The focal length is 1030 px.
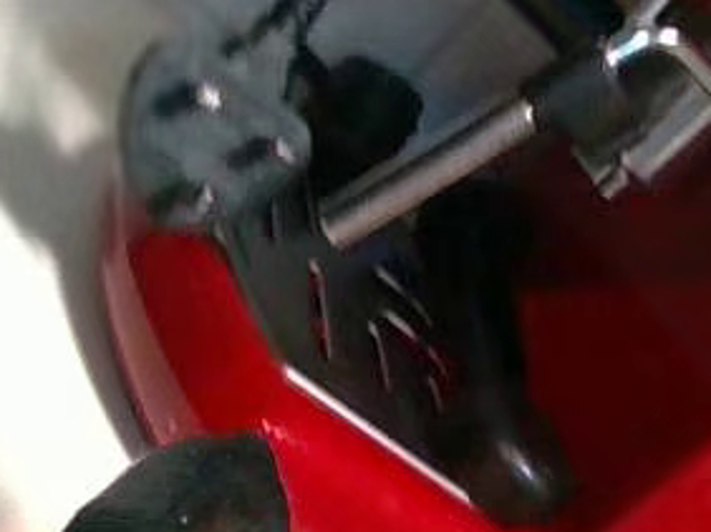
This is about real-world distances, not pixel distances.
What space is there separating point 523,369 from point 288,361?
10.5cm

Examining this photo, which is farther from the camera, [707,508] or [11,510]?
[707,508]

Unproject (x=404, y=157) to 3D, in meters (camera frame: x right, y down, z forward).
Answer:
(0.012, -0.026, 0.254)

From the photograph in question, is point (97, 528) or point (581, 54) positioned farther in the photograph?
point (581, 54)

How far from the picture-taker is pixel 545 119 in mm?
235

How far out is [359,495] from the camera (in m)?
0.26

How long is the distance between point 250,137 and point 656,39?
99 millimetres

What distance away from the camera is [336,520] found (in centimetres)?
25.7

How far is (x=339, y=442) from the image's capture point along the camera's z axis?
0.26 metres

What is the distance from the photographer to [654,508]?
0.28m

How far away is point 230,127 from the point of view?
0.25 metres

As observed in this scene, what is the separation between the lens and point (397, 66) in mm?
431

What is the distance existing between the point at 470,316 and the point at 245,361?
0.12 meters

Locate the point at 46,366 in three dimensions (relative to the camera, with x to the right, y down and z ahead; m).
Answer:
(-0.077, 0.026, 0.269)

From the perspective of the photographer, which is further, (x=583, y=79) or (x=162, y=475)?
(x=583, y=79)

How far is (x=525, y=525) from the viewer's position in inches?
11.29

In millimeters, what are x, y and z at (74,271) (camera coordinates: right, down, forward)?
(-80, 2, 307)

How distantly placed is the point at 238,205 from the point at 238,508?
6.79 inches

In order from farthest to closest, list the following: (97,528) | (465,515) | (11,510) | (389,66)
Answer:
(389,66)
(465,515)
(11,510)
(97,528)

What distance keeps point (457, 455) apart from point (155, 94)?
0.13 m

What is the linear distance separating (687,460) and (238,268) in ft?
0.43

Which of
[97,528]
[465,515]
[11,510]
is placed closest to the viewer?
[97,528]

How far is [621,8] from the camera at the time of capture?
0.894ft
